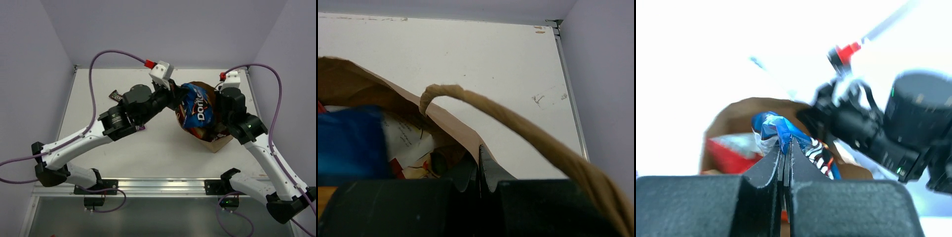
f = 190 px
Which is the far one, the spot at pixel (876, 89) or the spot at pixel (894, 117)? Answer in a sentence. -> Of the spot at pixel (876, 89) and the spot at pixel (894, 117), the one sitting further away is the spot at pixel (876, 89).
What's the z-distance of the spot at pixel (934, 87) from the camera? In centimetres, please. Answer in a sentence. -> From the viewpoint of this photo, the spot at pixel (934, 87) is 17.1 cm away.
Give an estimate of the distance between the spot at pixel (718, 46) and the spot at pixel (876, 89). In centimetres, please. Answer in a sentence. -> A string stretched from the spot at pixel (718, 46) to the spot at pixel (876, 89) would measure 59.7 cm.
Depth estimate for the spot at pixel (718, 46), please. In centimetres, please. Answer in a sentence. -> Along the camera's viewing axis, the spot at pixel (718, 46) is 72.7 cm out.
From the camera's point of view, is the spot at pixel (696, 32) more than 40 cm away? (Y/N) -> Y
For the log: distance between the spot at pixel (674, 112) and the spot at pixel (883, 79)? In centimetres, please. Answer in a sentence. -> The spot at pixel (674, 112) and the spot at pixel (883, 79) sit about 66.8 cm from each other.
